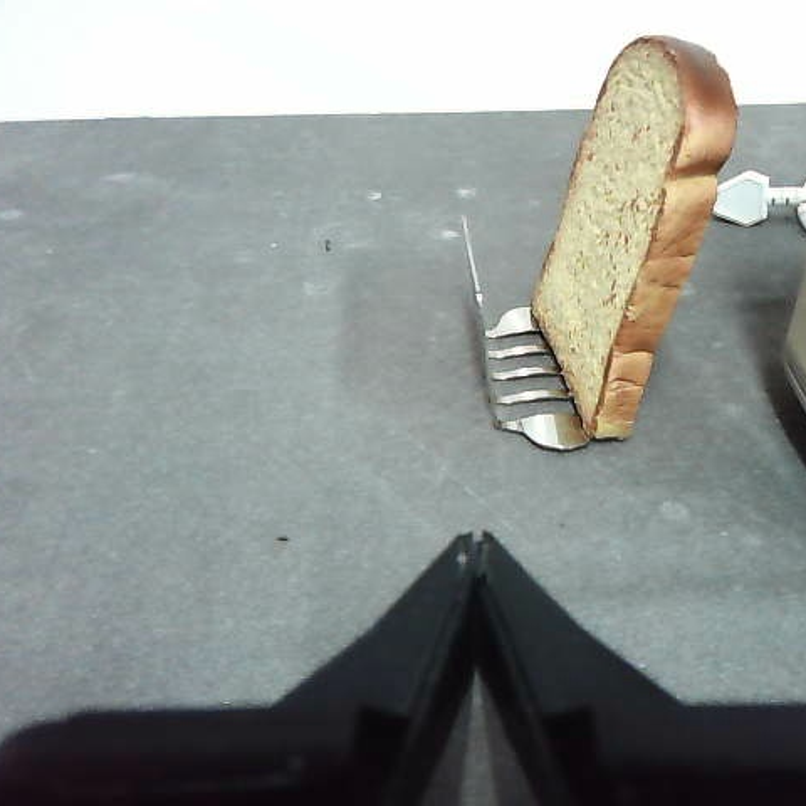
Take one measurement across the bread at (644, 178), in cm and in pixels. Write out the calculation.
Actual size ≈ 14.2 cm
Edge pixels: (575, 403), (687, 43)
Size in the image = √((687 − 575)² + (403 − 43)²) = 377 px
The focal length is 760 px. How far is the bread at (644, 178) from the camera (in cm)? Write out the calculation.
Distance from the camera = focal length × actual size / size in the image = 760 × 14.2 / 377 = 28.6 cm
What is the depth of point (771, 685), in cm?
22.7
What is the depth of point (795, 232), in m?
0.49
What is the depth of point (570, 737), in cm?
6.2
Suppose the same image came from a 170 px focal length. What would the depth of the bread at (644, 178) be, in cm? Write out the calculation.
Distance from the camera = focal length × actual size / size in the image = 170 × 14.2 / 377 = 6.4 cm
